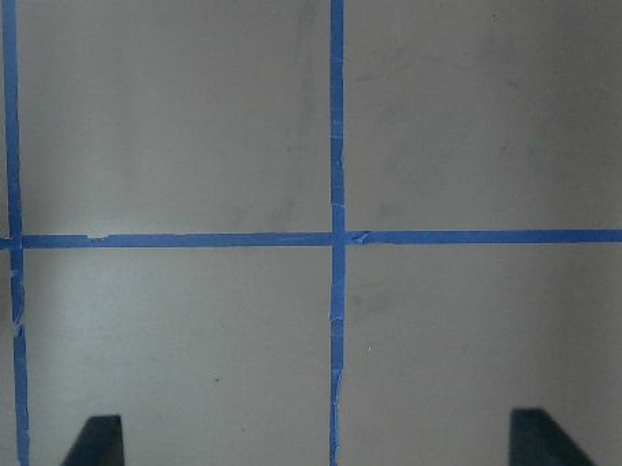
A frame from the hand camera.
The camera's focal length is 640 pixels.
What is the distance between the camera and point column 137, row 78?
45.6 centimeters
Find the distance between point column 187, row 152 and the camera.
46.6 centimeters
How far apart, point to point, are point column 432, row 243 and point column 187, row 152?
19.6 centimeters
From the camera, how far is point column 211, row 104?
46.3 centimeters
